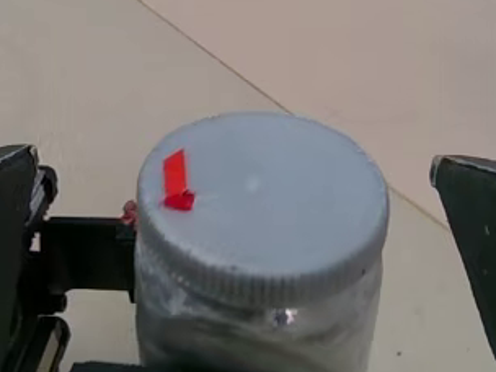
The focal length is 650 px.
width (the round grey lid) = 0.046 m
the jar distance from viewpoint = 0.109 m
